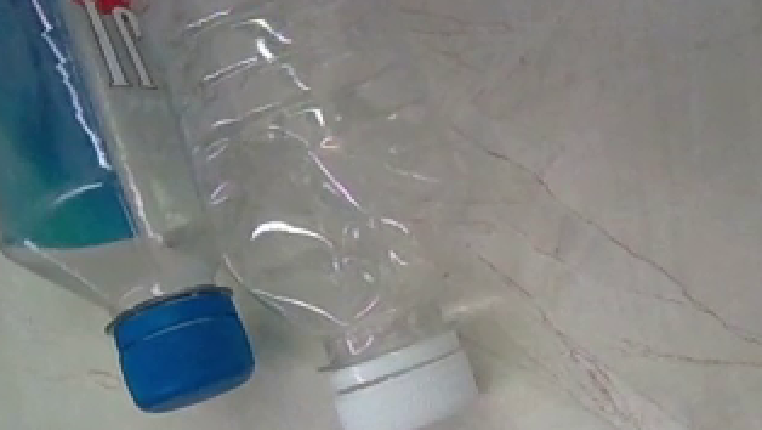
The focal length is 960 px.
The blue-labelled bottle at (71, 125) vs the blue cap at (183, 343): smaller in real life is the blue cap.
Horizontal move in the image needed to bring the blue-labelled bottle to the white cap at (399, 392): right.
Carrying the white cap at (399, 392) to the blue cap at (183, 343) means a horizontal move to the left in the frame.
